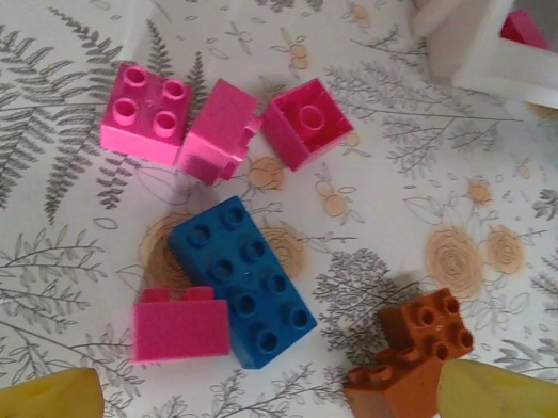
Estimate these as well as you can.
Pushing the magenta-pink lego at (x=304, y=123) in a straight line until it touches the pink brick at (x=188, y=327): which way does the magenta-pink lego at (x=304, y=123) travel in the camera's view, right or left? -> Left
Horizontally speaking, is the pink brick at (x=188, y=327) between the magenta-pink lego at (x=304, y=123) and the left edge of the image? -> Yes
